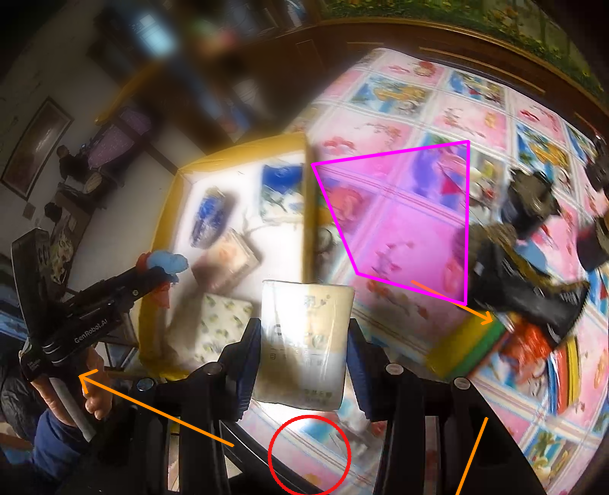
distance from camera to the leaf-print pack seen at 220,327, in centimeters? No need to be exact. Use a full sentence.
The camera is separated from the leaf-print pack seen at 220,327 by 23 centimetres.
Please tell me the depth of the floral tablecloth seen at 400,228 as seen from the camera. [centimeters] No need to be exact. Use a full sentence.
The floral tablecloth seen at 400,228 has a depth from the camera of 24 centimetres.
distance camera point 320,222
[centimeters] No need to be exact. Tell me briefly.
Point 320,222 sits 28 centimetres from the camera.
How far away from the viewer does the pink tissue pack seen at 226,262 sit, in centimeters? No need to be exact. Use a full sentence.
The estimated depth of the pink tissue pack seen at 226,262 from the camera is 26 centimetres.
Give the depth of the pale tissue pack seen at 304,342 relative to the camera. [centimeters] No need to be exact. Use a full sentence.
By my estimate, the pale tissue pack seen at 304,342 is 11 centimetres from the camera.
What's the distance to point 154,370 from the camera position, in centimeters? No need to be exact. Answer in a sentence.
The distance from the camera to point 154,370 comes out to 23 centimetres.
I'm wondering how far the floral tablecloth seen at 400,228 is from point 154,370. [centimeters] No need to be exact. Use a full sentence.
The vector from point 154,370 to the floral tablecloth seen at 400,228 has a length of 34 centimetres.
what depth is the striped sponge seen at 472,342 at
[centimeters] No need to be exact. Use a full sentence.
The camera is separated from the striped sponge seen at 472,342 by 16 centimetres.
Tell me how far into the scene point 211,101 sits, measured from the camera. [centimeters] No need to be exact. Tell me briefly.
Point 211,101 lies at roughly 246 centimetres from the camera.
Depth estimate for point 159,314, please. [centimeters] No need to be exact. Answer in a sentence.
The distance from the camera to point 159,314 comes out to 29 centimetres.
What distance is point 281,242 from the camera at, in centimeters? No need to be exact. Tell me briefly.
Point 281,242 lies at roughly 28 centimetres from the camera.
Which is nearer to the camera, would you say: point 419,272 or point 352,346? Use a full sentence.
Comparing how far point 419,272 and point 352,346 are from the camera, the nearer is point 352,346.
